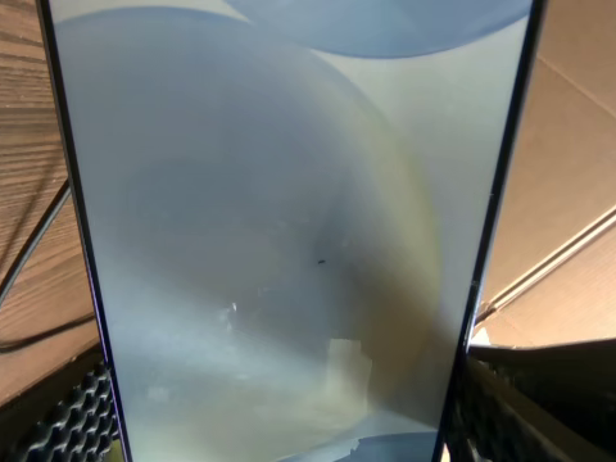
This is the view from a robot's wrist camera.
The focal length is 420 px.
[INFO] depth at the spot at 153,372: 0.085 m.
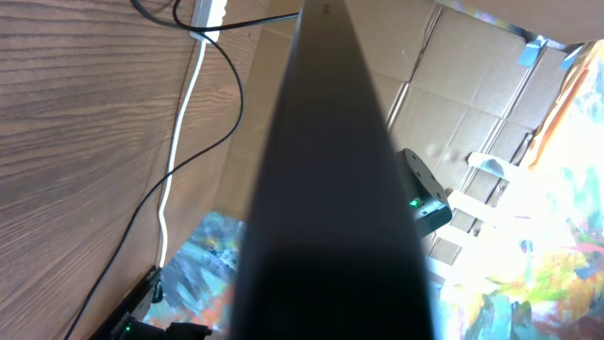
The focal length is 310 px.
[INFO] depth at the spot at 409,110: 0.883 m.
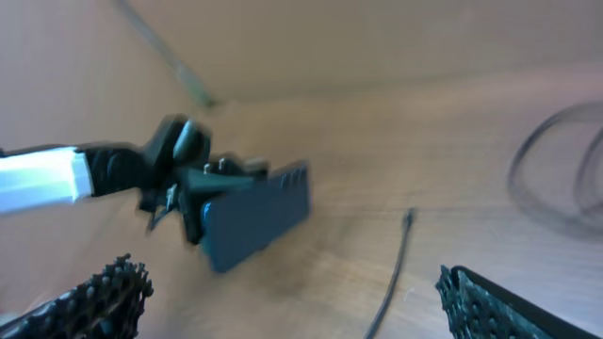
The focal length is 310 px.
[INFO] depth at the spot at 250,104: 0.957 m.
